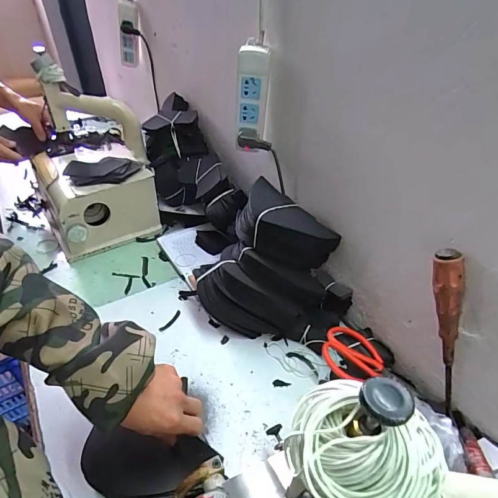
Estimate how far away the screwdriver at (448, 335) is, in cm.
47.3
